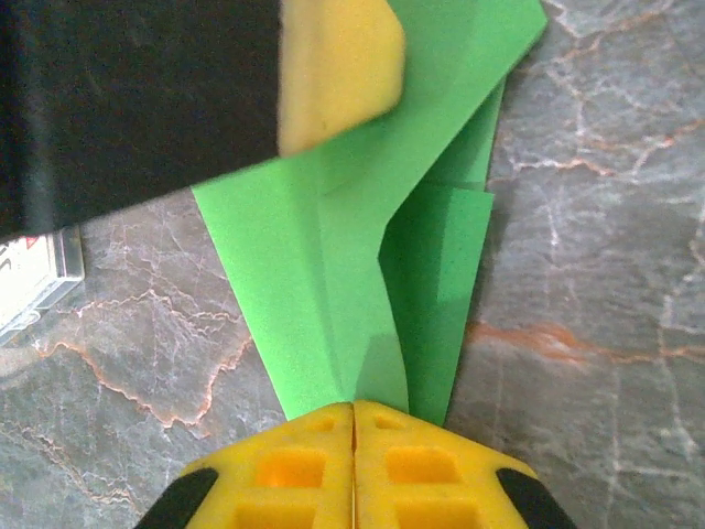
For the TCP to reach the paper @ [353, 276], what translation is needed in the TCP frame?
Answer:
0.1 centimeters to the left, 2.8 centimeters up, 1.5 centimeters forward
